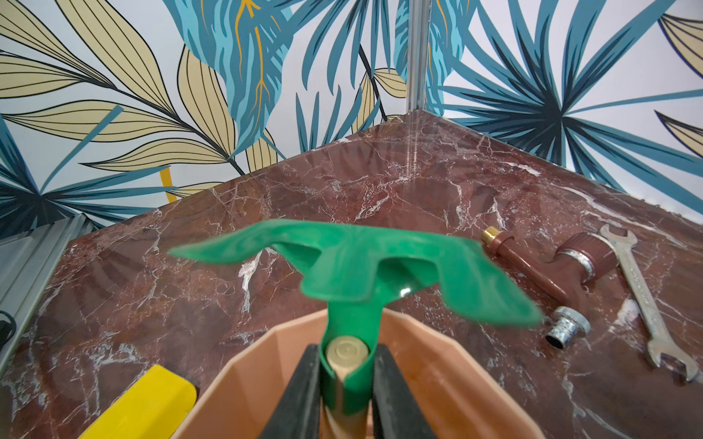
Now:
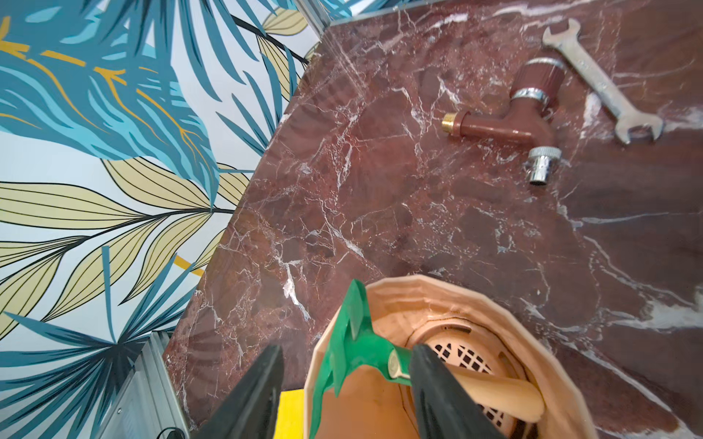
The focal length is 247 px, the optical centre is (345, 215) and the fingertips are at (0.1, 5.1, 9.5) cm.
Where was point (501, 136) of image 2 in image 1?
[534, 277]
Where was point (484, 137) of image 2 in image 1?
[516, 268]
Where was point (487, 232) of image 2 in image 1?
[480, 355]
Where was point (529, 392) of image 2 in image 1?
out of view
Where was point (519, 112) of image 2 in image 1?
[564, 267]
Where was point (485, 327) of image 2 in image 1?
out of view
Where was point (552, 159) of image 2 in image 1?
[579, 329]
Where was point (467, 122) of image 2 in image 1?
[508, 244]
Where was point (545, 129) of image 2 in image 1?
[582, 298]
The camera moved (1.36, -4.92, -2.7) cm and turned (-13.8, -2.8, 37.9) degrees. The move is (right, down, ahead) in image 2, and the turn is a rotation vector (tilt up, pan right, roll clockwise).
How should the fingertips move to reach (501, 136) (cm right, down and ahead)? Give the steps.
Match in image 1: (534, 277)
Lens distortion: small, but non-square pixels can throw off triangulation
Estimated depth: about 24.3 cm
Right of the camera: about 15.4 cm
Down from the camera: about -7.3 cm
Offset = (right, down, depth) - fingertips = (15.4, -7.3, 24.3) - (0.1, 5.1, 9.5) = (15.3, -12.4, 14.8) cm
Between the fingers? no
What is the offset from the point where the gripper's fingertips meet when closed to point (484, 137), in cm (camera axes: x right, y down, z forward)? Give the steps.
Match in image 1: (516, 268)
Lens distortion: small, but non-square pixels can throw off triangulation
Estimated depth: about 25.6 cm
Right of the camera: about 14.4 cm
Down from the camera: about -7.6 cm
Offset = (right, down, depth) - fingertips = (14.4, -7.6, 25.6) - (0.1, 5.1, 9.5) = (14.3, -12.7, 16.1) cm
Between the fingers? no
